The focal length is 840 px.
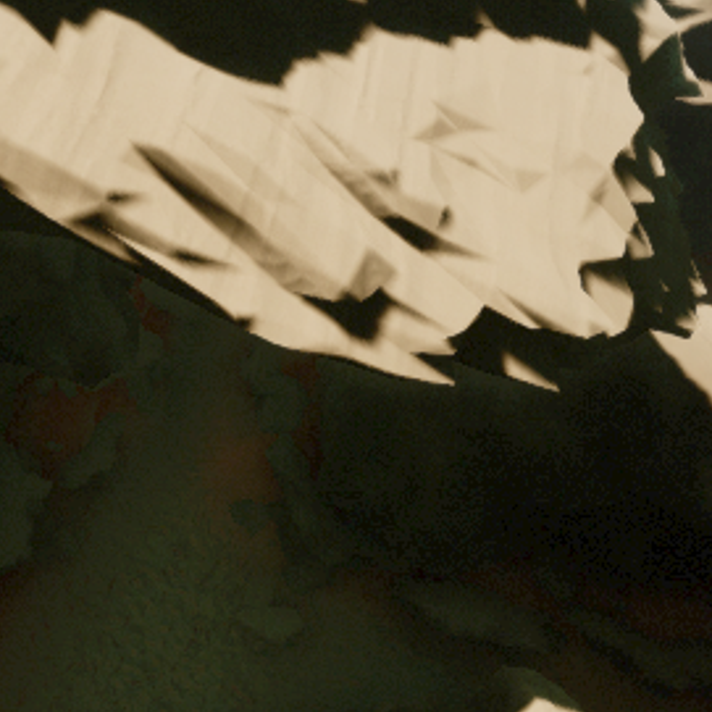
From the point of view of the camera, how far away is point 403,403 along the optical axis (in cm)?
2783

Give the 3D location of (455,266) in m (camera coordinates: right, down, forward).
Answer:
(1.59, -1.54, 13.85)

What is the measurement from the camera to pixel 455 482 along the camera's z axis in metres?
27.2

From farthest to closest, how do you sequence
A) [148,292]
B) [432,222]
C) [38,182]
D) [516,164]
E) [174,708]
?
1. [148,292]
2. [174,708]
3. [516,164]
4. [432,222]
5. [38,182]

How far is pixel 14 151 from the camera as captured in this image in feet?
37.6

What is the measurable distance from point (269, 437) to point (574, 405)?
1025cm

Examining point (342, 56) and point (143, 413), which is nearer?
point (342, 56)

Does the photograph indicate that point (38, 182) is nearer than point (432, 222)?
Yes

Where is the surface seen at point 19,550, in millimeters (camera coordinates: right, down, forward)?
(-8706, 4851, 21840)

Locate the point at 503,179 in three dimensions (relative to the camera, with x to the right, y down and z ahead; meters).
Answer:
(2.59, -3.23, 15.01)

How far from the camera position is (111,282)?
19.2 metres

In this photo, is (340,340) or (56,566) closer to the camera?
(340,340)

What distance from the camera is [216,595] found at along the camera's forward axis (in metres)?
25.0

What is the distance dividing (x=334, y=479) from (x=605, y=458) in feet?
28.5

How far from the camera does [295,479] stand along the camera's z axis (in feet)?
92.8

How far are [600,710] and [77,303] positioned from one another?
1964cm

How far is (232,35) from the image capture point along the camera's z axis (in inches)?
522

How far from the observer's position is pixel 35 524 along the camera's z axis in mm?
23449

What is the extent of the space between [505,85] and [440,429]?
544 inches

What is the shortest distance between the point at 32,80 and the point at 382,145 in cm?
560

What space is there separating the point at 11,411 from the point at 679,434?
2060cm

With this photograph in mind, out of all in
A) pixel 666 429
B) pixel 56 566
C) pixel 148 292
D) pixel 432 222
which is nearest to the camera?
pixel 432 222

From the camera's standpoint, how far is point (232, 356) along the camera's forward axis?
3455cm
